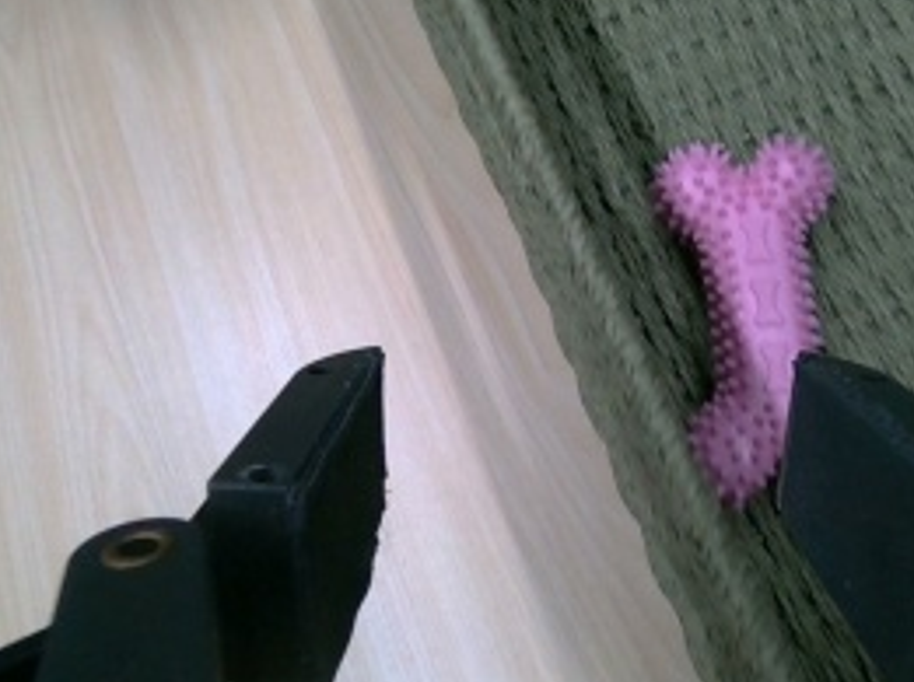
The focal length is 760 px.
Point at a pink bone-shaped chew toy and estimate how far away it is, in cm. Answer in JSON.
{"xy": [754, 302], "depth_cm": 23.1}
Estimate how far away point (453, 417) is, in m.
0.270
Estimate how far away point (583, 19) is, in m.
0.305
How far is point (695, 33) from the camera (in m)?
0.297
